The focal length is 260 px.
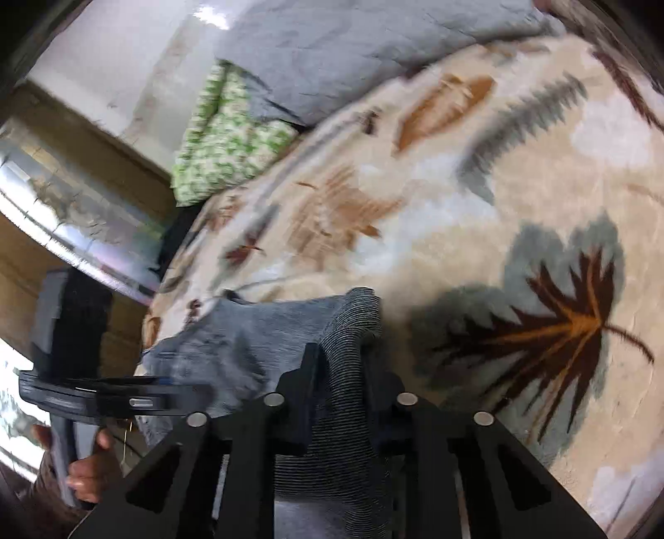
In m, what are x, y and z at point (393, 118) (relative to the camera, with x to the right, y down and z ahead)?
(0.071, -0.207, 0.267)

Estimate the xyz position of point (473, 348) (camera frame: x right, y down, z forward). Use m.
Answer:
(0.065, 0.031, 0.107)

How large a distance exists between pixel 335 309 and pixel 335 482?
9.9cm

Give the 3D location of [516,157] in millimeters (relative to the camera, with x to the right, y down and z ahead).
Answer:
(135, -95, 140)

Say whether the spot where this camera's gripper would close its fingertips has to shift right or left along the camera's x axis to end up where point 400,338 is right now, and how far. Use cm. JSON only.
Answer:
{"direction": "right", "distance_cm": 3.3}

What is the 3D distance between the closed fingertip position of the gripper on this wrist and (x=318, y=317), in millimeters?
41

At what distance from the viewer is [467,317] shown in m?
0.114

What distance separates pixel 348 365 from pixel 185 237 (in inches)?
26.48

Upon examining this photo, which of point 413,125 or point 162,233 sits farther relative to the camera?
point 162,233

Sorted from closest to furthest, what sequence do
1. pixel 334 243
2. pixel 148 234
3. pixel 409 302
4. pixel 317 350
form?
pixel 317 350
pixel 409 302
pixel 334 243
pixel 148 234

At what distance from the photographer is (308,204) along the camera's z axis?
290 millimetres

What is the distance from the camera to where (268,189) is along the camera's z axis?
41.5cm

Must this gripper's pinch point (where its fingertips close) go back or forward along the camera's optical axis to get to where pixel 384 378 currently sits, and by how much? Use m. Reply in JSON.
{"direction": "back", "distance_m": 0.038}

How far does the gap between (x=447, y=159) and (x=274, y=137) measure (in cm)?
37.6

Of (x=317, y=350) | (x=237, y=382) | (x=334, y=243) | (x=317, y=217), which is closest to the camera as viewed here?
(x=317, y=350)

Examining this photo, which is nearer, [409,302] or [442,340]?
[442,340]

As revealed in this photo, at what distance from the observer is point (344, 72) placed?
1.051 feet

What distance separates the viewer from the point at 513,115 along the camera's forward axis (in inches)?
6.09

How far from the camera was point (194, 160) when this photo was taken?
1.752 ft

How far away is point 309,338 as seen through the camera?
0.163 meters

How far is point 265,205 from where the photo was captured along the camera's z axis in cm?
37.7

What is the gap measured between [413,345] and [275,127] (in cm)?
47.3

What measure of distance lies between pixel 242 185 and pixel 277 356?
470 millimetres

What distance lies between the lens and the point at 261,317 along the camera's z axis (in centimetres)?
19.4

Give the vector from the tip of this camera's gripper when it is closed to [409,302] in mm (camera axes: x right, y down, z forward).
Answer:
(39, -26, 8)

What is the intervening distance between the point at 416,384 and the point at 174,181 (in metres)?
0.855

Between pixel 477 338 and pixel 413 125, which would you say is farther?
pixel 413 125
